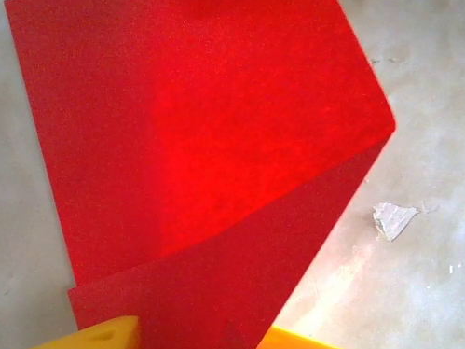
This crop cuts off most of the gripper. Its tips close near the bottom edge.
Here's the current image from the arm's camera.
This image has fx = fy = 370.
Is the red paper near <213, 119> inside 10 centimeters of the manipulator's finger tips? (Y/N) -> Y
